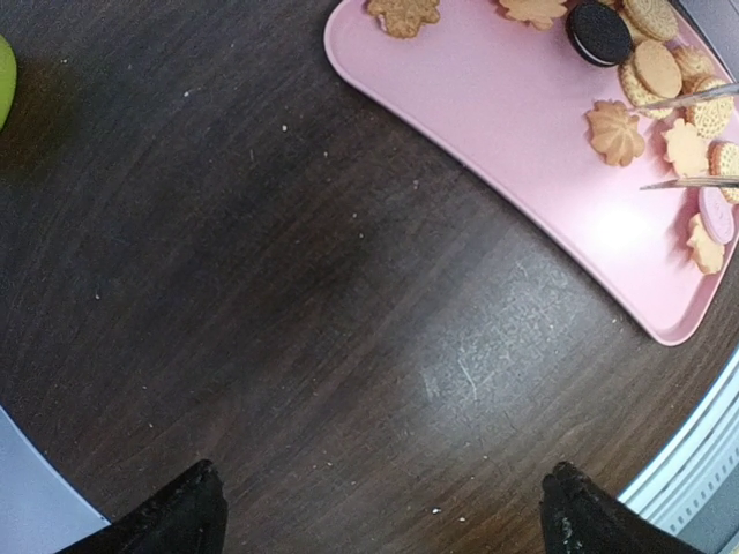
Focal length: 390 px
### If the camera had to dodge the pink tray @ 497,89, which way should it dodge, right or left?
Left.

### Judging by the camera image, is 'the gripper is not to the right of the pink round @ 714,216' false or true?
True.

### Swinging the camera right or left: which one points it more away from the pink tray @ 497,89?
Left.

